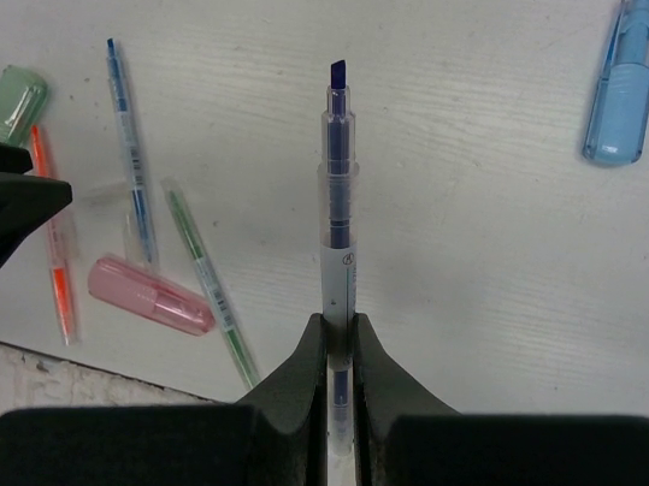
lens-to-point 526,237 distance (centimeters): 25.8
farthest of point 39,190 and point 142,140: point 142,140
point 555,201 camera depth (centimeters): 25.3
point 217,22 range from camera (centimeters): 28.4
